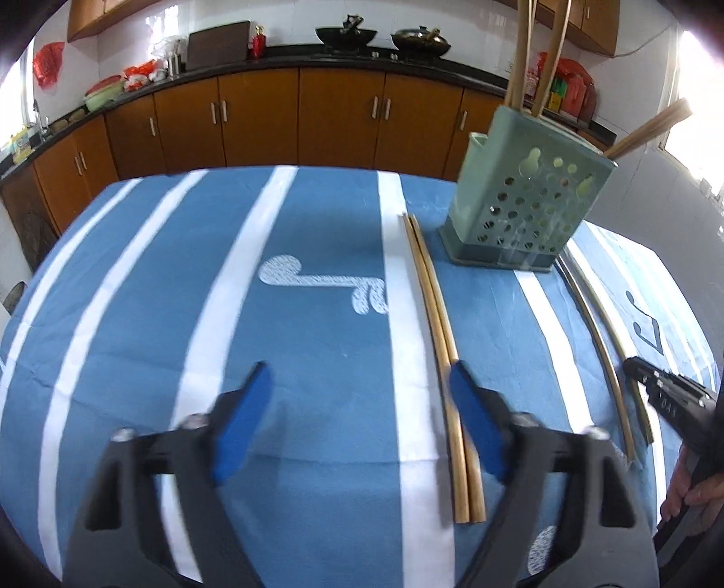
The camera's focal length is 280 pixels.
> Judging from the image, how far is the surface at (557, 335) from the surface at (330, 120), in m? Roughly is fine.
1.28 meters.
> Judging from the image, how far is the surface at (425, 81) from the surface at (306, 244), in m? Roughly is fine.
1.23 meters.
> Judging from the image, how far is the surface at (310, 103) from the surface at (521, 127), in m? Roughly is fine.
1.22 meters.
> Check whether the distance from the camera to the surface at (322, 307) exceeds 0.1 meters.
Yes.
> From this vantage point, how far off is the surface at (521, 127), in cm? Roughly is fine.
14 centimeters.
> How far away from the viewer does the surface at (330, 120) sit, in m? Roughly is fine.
1.10 meters.
